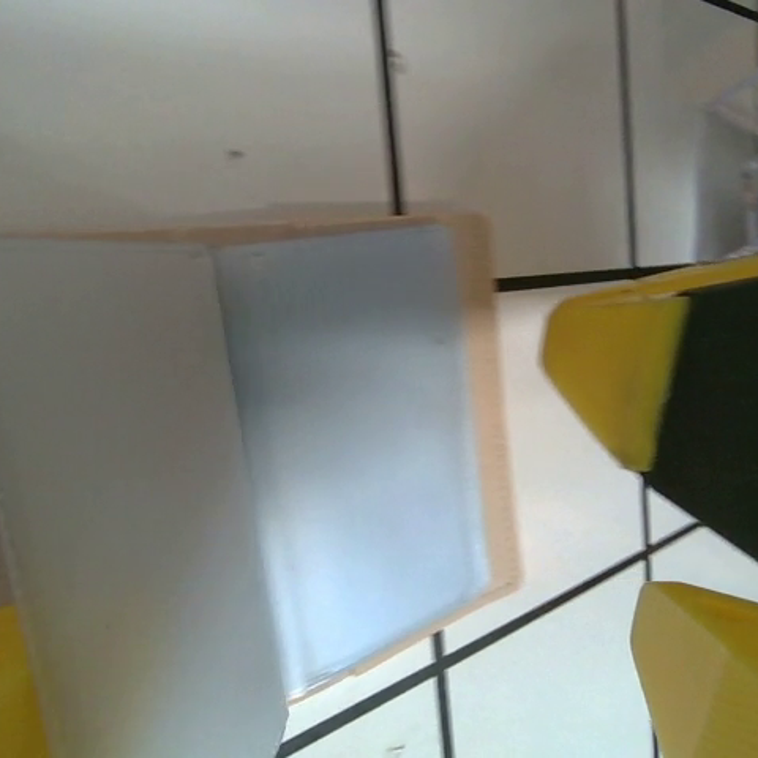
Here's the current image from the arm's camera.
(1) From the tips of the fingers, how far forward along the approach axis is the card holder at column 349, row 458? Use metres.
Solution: 0.048
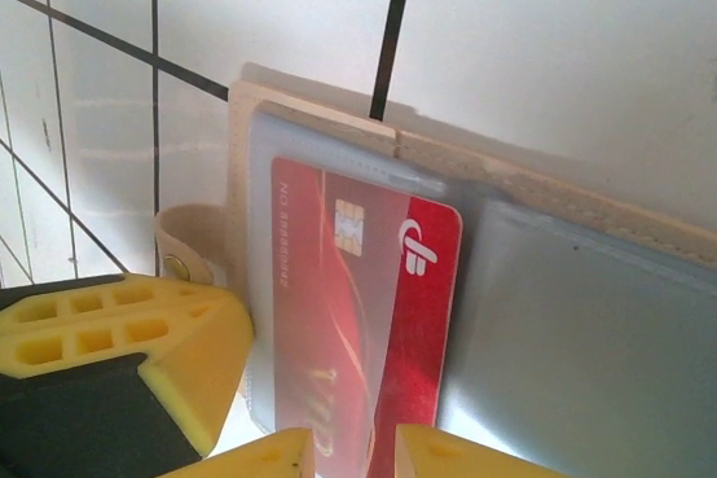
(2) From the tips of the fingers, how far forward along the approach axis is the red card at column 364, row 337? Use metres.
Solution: 0.027
